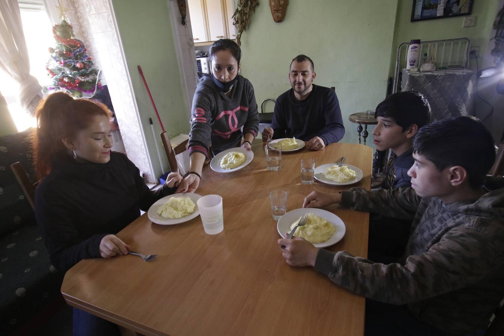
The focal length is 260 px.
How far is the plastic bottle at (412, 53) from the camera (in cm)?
309.6
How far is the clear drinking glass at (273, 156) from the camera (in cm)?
158.9
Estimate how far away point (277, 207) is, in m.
1.12
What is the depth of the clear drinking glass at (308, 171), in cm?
140.9
